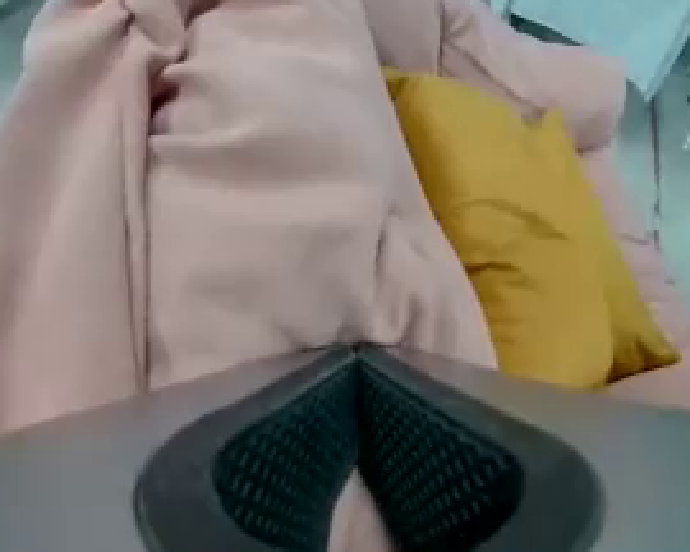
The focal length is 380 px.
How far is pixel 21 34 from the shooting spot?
118.2cm

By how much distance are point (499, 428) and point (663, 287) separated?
684 mm

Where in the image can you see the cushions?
(525, 228)

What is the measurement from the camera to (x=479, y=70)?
0.44 meters

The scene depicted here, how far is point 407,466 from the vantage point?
99 millimetres

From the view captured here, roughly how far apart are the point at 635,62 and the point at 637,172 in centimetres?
43.4

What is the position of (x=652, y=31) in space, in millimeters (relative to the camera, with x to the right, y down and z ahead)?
(1017, -721, 869)

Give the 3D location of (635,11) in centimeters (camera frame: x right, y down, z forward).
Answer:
(95.6, -78.7, 85.8)

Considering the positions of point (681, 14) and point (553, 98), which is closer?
point (553, 98)

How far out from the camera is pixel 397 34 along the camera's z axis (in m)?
0.34

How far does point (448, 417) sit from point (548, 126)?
0.49m

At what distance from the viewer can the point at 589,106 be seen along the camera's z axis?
0.49 meters

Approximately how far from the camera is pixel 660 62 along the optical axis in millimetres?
915

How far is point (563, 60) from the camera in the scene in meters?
0.47

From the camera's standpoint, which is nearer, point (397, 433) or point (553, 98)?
point (397, 433)

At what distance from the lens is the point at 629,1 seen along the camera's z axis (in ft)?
2.77

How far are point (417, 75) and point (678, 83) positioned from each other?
89.25 inches
